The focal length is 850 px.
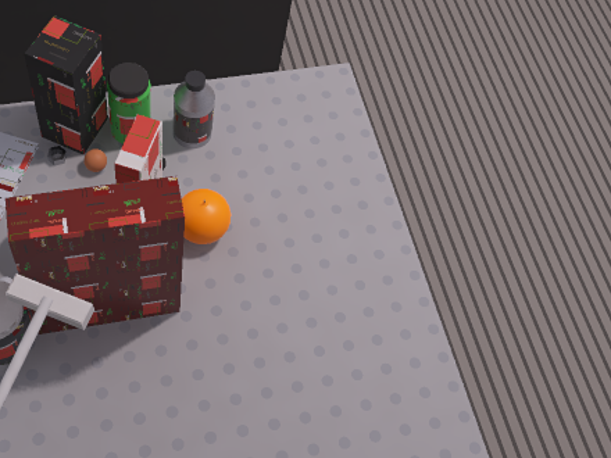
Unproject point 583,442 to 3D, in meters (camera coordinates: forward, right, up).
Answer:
(1.860, 0.586, -0.449)

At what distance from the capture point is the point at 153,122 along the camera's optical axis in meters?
1.161

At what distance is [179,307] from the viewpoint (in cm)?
120.3

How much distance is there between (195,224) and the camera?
1215 millimetres

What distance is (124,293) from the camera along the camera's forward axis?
3.667 feet

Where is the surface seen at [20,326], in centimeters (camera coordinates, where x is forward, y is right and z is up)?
(109.0, -36.7, -12.6)

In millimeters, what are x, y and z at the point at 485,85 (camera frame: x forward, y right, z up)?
(2287, 479, 384)

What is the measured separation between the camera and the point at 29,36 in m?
1.694

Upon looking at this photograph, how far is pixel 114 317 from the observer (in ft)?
3.869

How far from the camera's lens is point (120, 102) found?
4.042 feet

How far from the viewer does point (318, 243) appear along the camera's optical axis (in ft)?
4.279

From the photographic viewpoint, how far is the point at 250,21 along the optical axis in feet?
6.007
